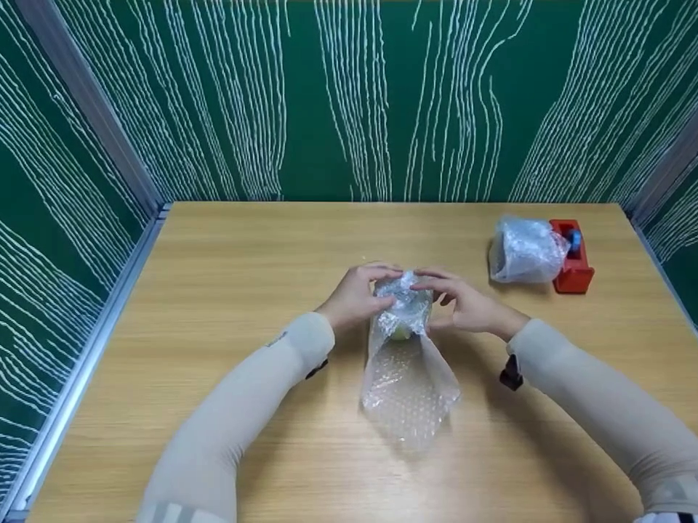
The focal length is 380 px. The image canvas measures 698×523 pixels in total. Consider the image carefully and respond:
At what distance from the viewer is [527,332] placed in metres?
0.51

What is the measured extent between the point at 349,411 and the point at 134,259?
2.038ft

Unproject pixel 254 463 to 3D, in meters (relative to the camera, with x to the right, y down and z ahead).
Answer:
(-0.141, 0.305, 0.588)

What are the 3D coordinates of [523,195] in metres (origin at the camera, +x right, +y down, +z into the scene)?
(0.429, -0.162, 0.917)

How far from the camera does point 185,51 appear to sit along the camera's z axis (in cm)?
70.7

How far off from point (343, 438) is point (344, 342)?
0.17m

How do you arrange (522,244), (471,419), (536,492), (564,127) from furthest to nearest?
1. (564,127)
2. (522,244)
3. (471,419)
4. (536,492)

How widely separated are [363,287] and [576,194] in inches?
25.92

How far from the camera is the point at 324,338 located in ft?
1.81

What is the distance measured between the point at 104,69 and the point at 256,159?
305 mm

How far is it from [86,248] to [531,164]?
95.3 cm

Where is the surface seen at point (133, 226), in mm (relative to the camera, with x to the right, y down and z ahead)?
(-518, -84, 965)

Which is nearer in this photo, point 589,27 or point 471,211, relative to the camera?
point 589,27

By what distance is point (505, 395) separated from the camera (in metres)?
0.63

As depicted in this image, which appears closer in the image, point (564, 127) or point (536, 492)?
point (536, 492)

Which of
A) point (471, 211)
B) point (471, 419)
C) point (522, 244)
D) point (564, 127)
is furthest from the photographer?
point (471, 211)

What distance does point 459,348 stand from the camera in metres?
0.68

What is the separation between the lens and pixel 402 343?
2.296ft

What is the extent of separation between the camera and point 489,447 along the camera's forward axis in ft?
1.91

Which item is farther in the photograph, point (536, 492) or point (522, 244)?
point (522, 244)

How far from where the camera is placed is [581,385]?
446 mm

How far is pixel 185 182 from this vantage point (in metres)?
0.95

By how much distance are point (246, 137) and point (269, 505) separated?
2.242 ft
